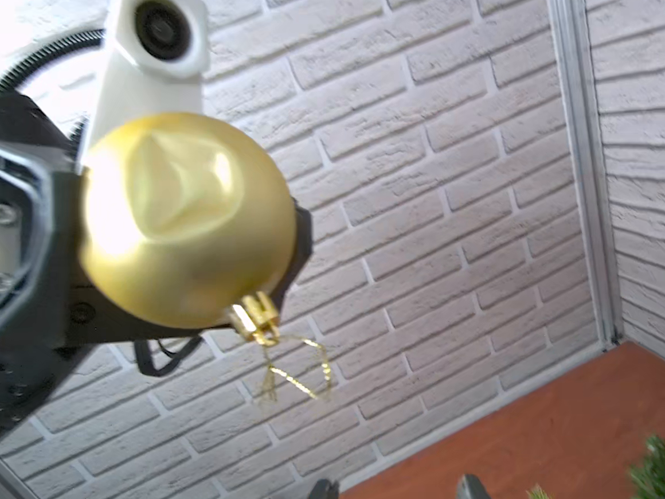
Pixel (125, 238) is at a depth of 11 centimeters.
Pixel (401, 111) is at a depth of 59 centimeters.
Pixel (219, 246) is at a depth of 11 centimeters.
Pixel (624, 344) is at a depth of 61 centimeters.
Pixel (249, 148) is at a depth of 12 centimeters.
Pixel (158, 403) is at a depth of 67 centimeters.
Pixel (624, 344) and pixel (125, 238) sit about 78 centimeters from each other.
